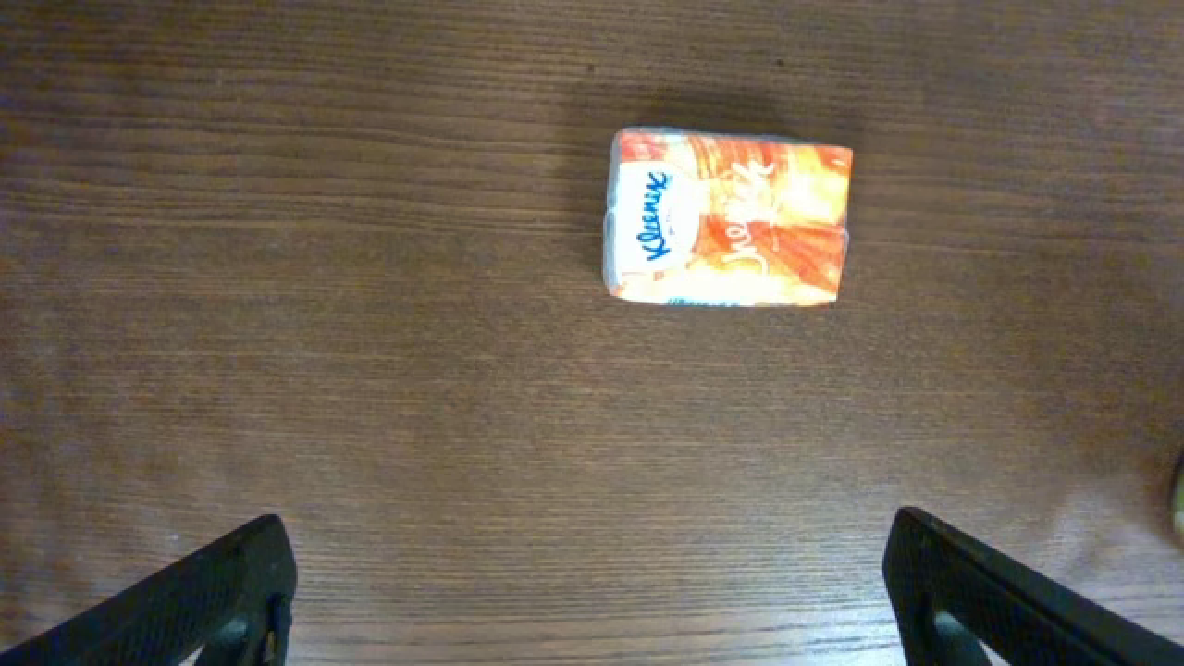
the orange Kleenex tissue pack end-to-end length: 7.6 cm
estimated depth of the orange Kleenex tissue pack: 18.8 cm
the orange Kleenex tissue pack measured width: 5.2 cm
